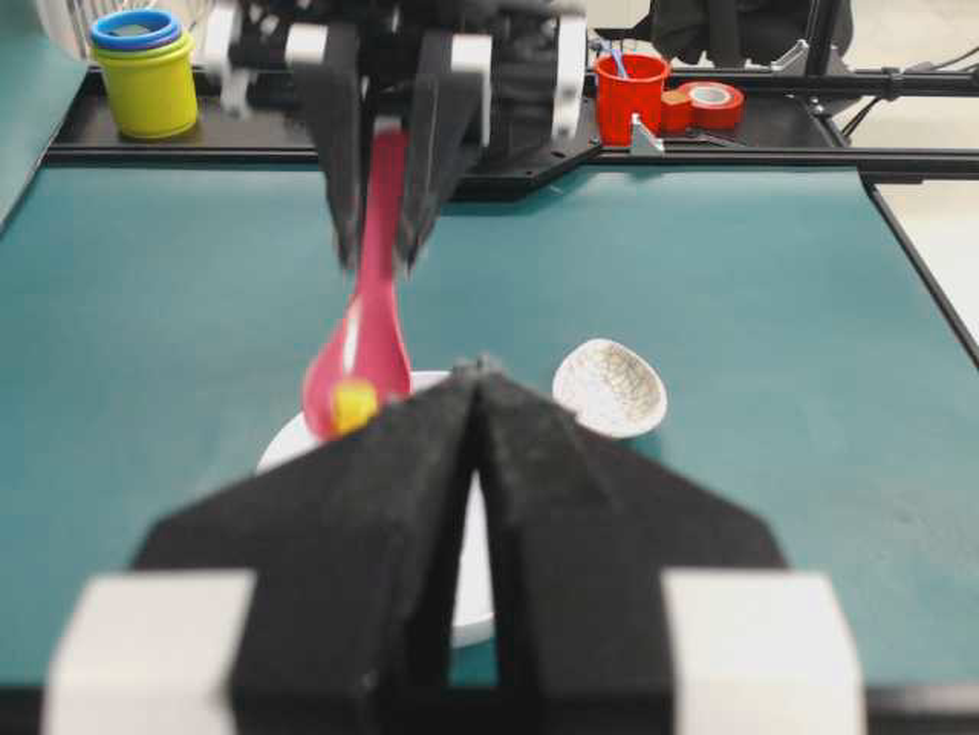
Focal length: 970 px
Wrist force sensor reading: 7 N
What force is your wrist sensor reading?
7 N
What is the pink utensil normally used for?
Scooping or serving food
Find the depth of the tape roll @ (x=704, y=104).
834 mm from the camera.
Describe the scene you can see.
A black gripper with white parts is in the foreground over a teal work surface, with a white dish partly hidden behind it. Another black gripper holds a pink spoon with something yellow at its end, and a small crackle-patterned bowl sits to the right. Along the far edge are colourful cups and some red tape.
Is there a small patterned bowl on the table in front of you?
Yes, a small pale bowl with a crackled pattern is on the table.
need width of the tape roll @ (x=704, y=104)
It's about 47 mm across.
